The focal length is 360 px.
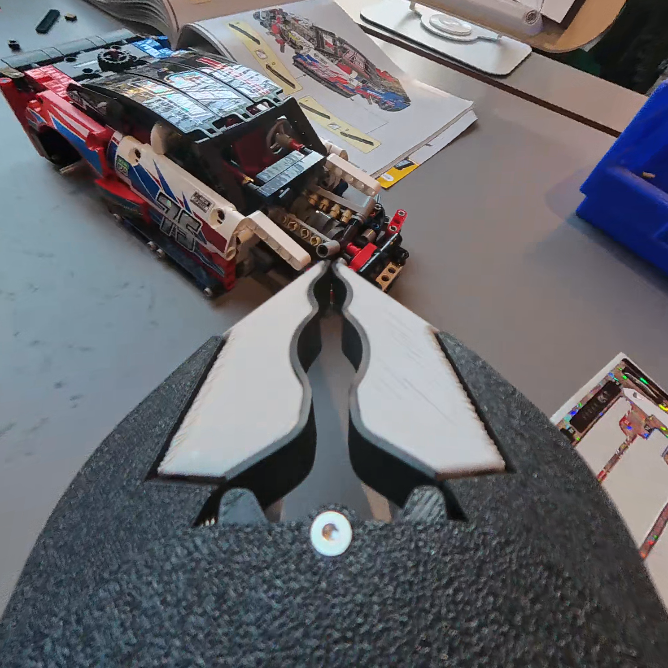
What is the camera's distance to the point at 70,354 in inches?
6.97

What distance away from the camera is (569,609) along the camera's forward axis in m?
0.05

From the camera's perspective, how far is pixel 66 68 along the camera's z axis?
8.29 inches

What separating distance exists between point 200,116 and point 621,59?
1951mm

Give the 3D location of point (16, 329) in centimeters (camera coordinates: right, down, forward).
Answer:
(-15.7, -0.4, 17.9)

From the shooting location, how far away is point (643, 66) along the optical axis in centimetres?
127.9

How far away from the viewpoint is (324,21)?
363 millimetres

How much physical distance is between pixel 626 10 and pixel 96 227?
6.415 ft

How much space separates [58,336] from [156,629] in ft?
0.59

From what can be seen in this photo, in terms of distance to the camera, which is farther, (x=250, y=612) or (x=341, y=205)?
(x=341, y=205)

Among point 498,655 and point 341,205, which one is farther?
point 341,205

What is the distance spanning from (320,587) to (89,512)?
39 mm

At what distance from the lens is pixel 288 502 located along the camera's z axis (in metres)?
0.16

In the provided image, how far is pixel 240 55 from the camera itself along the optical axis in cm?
30.1

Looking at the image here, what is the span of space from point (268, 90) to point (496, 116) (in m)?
0.30

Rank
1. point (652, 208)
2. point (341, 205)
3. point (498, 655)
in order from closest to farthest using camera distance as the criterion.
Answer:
point (498, 655)
point (341, 205)
point (652, 208)

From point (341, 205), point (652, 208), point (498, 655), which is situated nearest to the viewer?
point (498, 655)

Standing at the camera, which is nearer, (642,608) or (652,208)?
(642,608)

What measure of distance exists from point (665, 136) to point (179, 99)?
0.47m

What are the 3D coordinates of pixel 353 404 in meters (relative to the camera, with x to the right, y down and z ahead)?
(0.004, 0.014, 0.079)

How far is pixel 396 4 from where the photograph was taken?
0.50 metres

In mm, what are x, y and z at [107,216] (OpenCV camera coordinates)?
(-143, -75, 222)

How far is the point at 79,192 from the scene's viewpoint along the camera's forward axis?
22.8 cm
